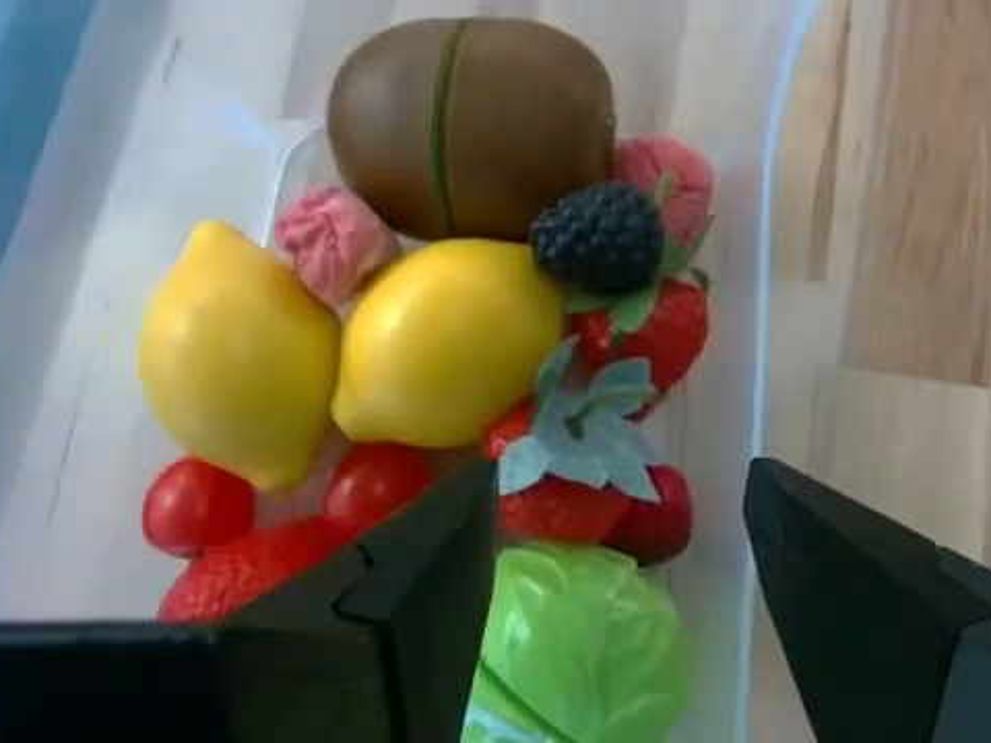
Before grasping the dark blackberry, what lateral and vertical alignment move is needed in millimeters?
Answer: left: 6 mm and up: 37 mm
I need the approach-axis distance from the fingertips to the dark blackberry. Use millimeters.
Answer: roughly 39 mm
